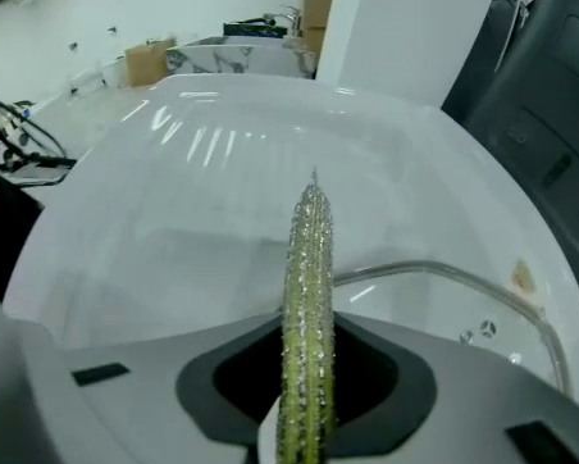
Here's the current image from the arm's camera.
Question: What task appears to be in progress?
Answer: Apparently scrubbing a white basin.

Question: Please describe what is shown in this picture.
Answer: A gripper holds a long, yellowish-green, bristly object with a pointed tip over a glossy white basin, with a clear tube or hose lying in the basin and cardboard boxes in the background.

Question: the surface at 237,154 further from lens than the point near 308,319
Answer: Yes.

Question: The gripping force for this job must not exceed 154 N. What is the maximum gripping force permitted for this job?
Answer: The maximum permitted gripping force is 154 N.

